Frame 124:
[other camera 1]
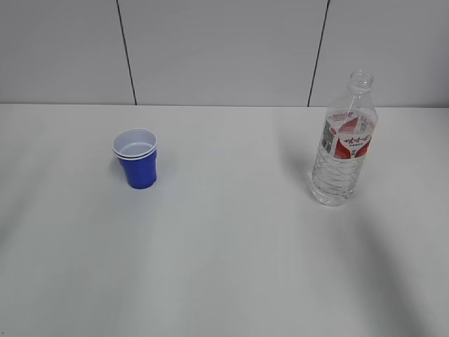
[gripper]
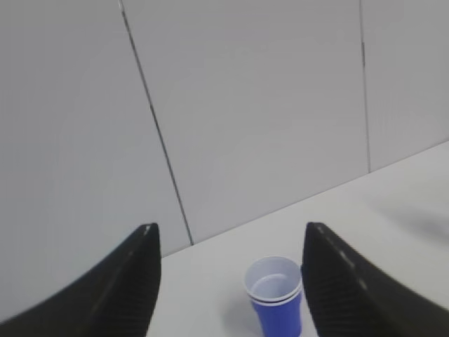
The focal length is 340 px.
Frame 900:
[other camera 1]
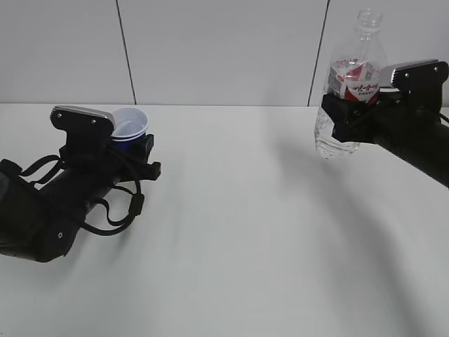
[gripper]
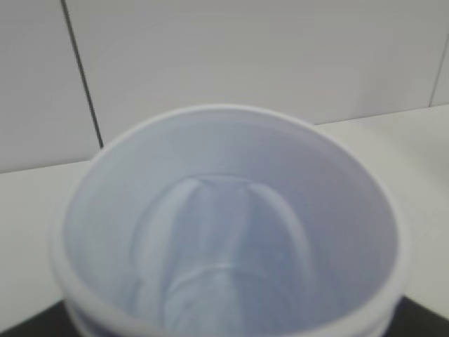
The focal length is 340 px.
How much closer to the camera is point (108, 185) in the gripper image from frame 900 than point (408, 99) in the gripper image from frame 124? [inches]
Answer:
24
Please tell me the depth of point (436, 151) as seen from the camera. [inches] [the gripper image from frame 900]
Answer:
14
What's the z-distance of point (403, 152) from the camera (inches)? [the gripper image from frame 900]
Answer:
14
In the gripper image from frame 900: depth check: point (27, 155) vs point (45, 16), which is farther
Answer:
point (27, 155)
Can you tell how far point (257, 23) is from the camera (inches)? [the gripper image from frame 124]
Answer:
22
